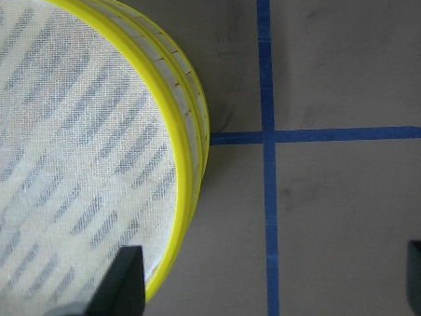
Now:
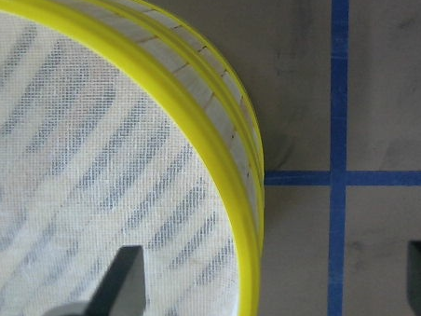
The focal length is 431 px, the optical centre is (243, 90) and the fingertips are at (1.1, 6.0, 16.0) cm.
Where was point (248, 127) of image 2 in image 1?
[192, 89]
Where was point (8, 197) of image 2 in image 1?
[10, 136]
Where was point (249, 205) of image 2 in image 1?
[187, 135]
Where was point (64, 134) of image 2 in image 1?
[53, 87]
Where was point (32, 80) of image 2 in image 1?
[29, 48]
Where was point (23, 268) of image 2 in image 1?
[20, 193]
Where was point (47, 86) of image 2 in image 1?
[41, 51]
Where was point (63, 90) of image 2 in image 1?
[52, 55]
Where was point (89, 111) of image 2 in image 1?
[71, 69]
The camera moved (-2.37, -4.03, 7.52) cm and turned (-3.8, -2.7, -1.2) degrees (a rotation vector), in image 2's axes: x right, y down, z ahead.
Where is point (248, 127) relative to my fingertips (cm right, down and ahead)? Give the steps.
Same point in image 1: (192, 89)
Lens distortion: small
Without the rotation = (192, 89) rotated by (3.8, 2.7, 1.2) degrees = (213, 60)
Disparity in y = 60 - 127 = -67 px
Pixels from centre = 60 - 90 = -30 px
Depth = (focal length × move down - pixels from centre × move ahead) / disparity = (431 × (-4.03) - (-30) × 7.52) / (-67) = (-1736.93 - (-225.6)) / (-67) = -1511.33 / (-67) = 22.6 cm
Right of the camera = (x - centre x) × depth / focal length = (248 - 243) × 22.6 / 431 = 0.3 cm
Down from the camera = (y - centre y) × depth / focal length = (127 - 90) × 22.6 / 431 = 1.9 cm
Offset = (right, down, depth) - fingertips = (0.3, 1.9, 22.6) - (1.1, 6.0, 16.0) = (-0.8, -4.1, 6.6) cm
Between the fingers? no
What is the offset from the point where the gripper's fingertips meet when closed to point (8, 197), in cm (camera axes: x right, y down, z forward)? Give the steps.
Same point in image 1: (10, 136)
Lens distortion: small
Without the rotation = (10, 136) rotated by (3.8, 2.7, 1.2) degrees = (36, 102)
Disparity in y = 102 - 197 = -95 px
Pixels from centre = 102 - 90 = 12 px
Depth = (focal length × move down - pixels from centre × move ahead) / disparity = (431 × (-4.03) - 12 × 7.52) / (-95) = (-1736.93 - 90.24) / (-95) = -1827.17 / (-95) = 19.2 cm
Right of the camera = (x - centre x) × depth / focal length = (8 - 243) × 19.2 / 431 = -10.5 cm
Down from the camera = (y - centre y) × depth / focal length = (197 - 90) × 19.2 / 431 = 4.8 cm
Offset = (right, down, depth) - fingertips = (-10.5, 4.8, 19.2) - (1.1, 6.0, 16.0) = (-11.6, -1.2, 3.2) cm
Between the fingers? no
